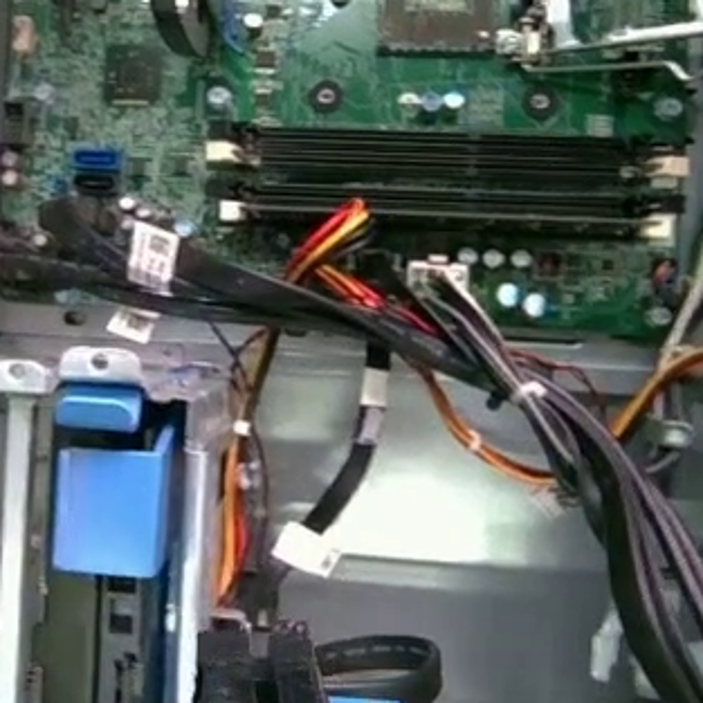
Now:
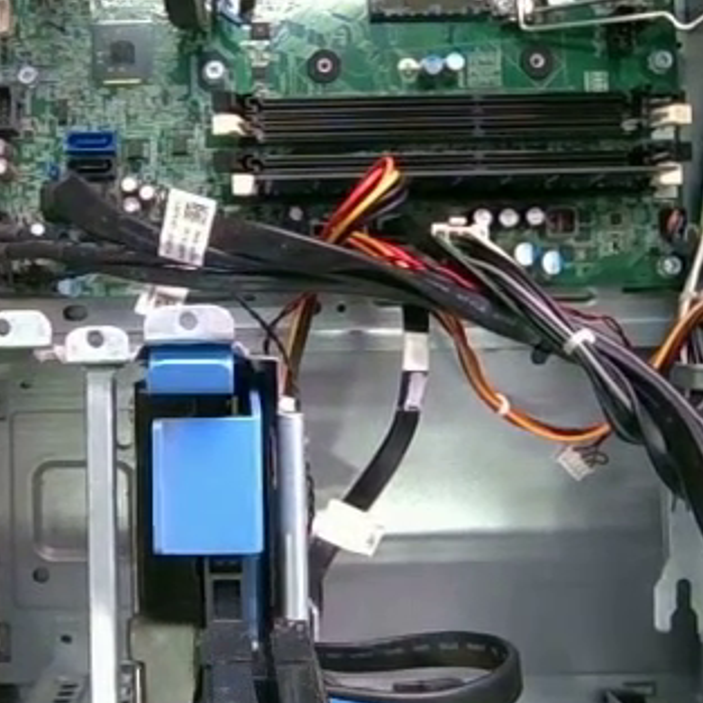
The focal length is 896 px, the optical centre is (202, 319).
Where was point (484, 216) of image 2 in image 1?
[467, 256]
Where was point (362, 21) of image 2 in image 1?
[368, 54]
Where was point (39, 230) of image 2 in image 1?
[41, 241]
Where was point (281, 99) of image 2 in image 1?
[280, 128]
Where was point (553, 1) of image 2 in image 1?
[559, 43]
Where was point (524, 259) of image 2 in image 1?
[507, 300]
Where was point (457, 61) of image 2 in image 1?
[456, 99]
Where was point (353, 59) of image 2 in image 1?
[356, 91]
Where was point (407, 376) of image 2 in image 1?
[364, 410]
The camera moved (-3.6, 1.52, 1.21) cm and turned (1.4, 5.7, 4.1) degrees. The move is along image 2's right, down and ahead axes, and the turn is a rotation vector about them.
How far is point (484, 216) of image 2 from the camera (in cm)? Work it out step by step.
Match in image 1: (467, 256)
Lens distortion: small
Without the rotation = (467, 256) rotated by (-1.4, -5.7, -4.1) degrees = (368, 264)
Parallax in x = 368 - 484 = -116 px
Pixels from centre = 368 - 202 = 166 px
Depth = (focal length * move right - pixels from centre * move ahead) / parallax = (896 * (-3.6) - 166 * 1.21) / (-116) = (-3225.6 - 200.86) / (-116) = -3426.46 / (-116) = 29.5 cm
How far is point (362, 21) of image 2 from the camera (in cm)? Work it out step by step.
Match in image 1: (368, 54)
Lens distortion: small
Without the rotation = (368, 54) rotated by (-1.4, -5.7, -4.1) degrees = (258, 73)
Parallax in x = 258 - 362 = -104 px
Pixels from centre = 258 - 202 = 56 px
Depth = (focal length * move right - pixels from centre * move ahead) / parallax = (896 * (-3.6) - 56 * 1.21) / (-104) = (-3225.6 - 67.76) / (-104) = -3293.36 / (-104) = 31.7 cm
